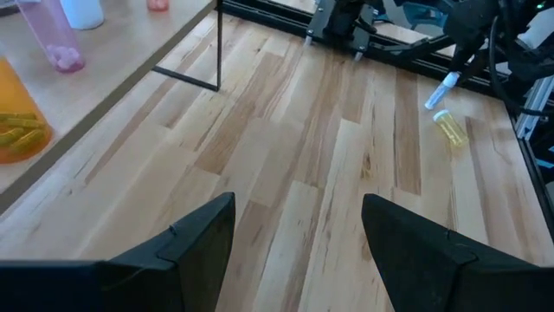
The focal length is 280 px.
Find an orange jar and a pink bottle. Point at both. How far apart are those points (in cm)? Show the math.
Orange jar: at (26, 131), depth ≈ 16.3 cm
Pink bottle: at (66, 55), depth ≈ 21.1 cm
Difference in the image plane ≈ 6.4 cm
Depth difference = 21.1 − 16.3 = 4.8 cm
Straight-line distance = √(difference in the image plane² + depth difference²) = √(6.4² + 4.8²) = 8.0 cm
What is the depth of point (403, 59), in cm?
56.4
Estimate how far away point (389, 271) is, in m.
0.086
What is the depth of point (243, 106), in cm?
43.9
